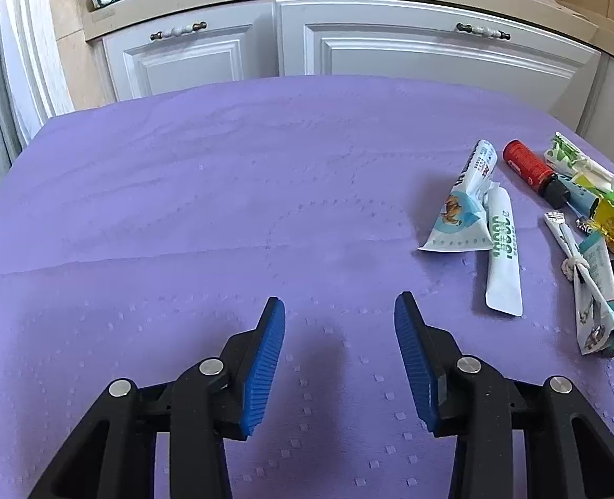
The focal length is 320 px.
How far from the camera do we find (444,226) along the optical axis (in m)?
0.17

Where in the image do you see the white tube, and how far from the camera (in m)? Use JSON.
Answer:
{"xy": [502, 261], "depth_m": 0.155}

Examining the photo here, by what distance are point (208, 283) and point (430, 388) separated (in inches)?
5.12

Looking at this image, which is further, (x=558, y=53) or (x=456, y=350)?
(x=558, y=53)

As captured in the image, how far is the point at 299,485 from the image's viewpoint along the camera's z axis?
0.329ft

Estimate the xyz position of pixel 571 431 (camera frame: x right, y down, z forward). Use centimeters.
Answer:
(5.8, 4.4, 4.5)

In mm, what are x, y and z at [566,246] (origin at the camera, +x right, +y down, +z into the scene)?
(166, 2, 156)

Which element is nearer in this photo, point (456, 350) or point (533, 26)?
point (456, 350)

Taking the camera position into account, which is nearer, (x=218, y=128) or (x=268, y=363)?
(x=268, y=363)

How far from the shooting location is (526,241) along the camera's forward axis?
17.4 centimetres

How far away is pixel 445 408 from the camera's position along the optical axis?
67mm

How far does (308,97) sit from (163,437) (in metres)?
0.34

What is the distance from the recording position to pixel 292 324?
15.1 centimetres

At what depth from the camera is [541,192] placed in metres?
0.20

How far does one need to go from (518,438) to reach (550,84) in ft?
2.55

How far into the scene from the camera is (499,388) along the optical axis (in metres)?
0.06

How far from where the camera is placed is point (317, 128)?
0.924ft

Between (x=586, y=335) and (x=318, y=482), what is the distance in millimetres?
153
